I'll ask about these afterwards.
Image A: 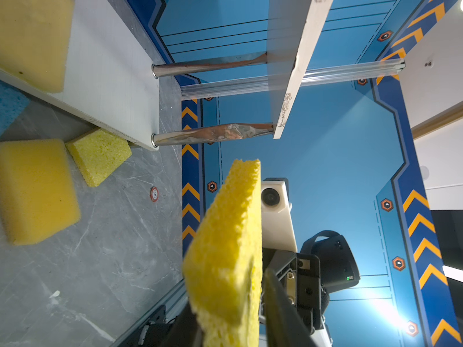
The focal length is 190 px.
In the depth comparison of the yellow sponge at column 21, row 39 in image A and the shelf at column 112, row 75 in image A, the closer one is the yellow sponge.
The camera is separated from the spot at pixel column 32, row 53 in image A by 188 mm.
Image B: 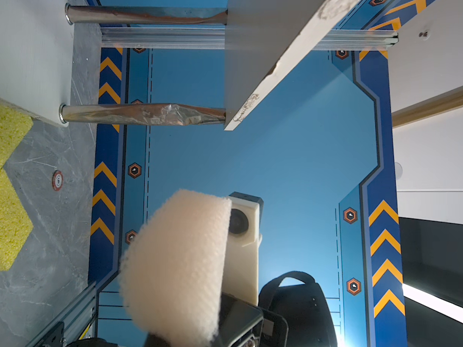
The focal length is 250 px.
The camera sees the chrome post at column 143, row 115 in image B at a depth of 390 mm.
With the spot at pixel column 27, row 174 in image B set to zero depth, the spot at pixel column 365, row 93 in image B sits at 541 mm.
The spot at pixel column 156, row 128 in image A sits 461 mm from the camera.
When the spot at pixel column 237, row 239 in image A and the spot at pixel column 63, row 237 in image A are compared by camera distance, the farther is the spot at pixel column 63, row 237 in image A.
